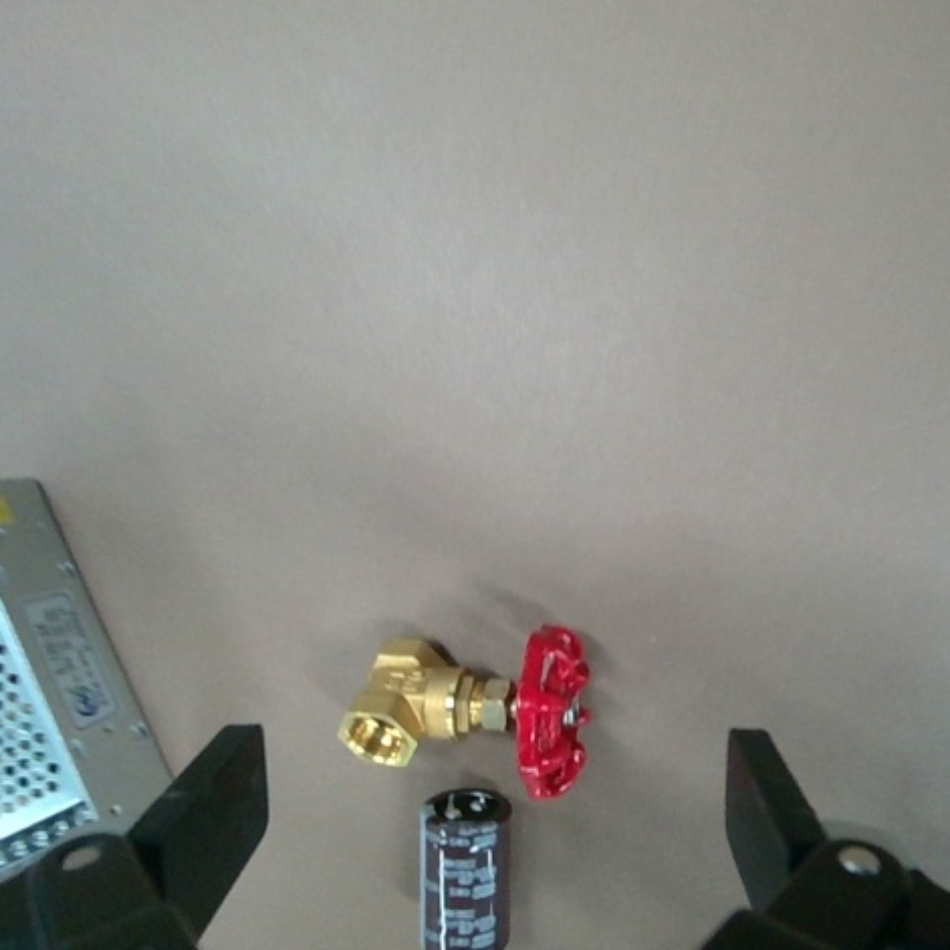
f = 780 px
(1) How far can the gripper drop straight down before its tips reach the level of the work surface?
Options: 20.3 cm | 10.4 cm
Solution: 10.4 cm
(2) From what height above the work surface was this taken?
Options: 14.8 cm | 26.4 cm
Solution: 26.4 cm
